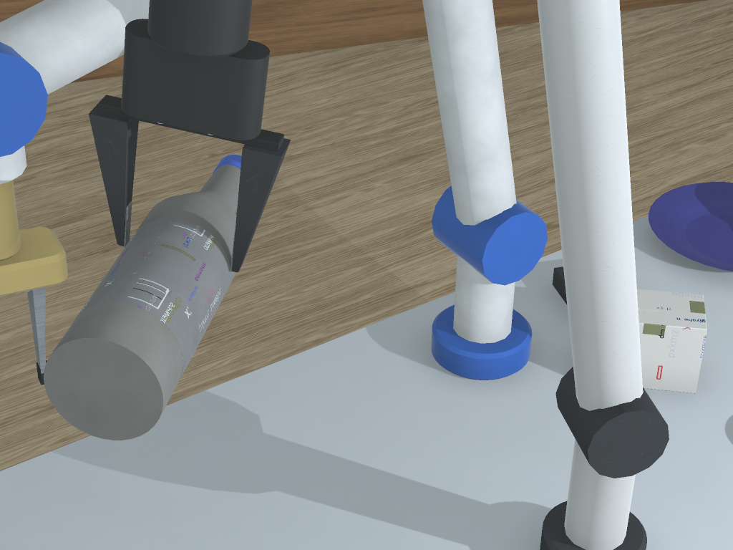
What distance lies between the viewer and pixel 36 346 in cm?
112.0

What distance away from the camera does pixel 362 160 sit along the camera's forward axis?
129.67 inches

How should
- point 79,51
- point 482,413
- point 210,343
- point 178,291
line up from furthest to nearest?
point 210,343, point 482,413, point 79,51, point 178,291

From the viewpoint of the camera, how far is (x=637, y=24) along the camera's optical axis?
13.349ft

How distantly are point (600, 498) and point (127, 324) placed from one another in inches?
19.34

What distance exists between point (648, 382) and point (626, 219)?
465 millimetres

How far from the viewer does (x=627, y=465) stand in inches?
42.28

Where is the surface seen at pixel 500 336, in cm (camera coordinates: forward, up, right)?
(140.1, -6.5, 14.3)

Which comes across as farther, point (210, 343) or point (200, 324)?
point (210, 343)

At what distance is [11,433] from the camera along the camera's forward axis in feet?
7.82

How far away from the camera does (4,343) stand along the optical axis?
261.9 centimetres

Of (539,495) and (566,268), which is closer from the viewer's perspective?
(566,268)

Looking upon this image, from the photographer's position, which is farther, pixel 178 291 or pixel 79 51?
pixel 79 51

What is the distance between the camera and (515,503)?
1242mm

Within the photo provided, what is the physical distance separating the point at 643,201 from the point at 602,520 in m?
2.10

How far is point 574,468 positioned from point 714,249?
1.972 ft

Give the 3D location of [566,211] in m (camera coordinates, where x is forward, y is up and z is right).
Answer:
(0.960, 0.046, 0.146)

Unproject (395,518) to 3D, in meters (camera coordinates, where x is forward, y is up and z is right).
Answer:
(1.223, -0.226, 0.027)

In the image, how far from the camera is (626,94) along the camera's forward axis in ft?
11.93

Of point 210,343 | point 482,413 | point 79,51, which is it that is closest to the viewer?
point 79,51

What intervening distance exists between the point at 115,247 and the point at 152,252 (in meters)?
2.11

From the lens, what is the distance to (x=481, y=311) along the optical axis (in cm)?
137.8

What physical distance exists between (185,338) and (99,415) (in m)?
0.07
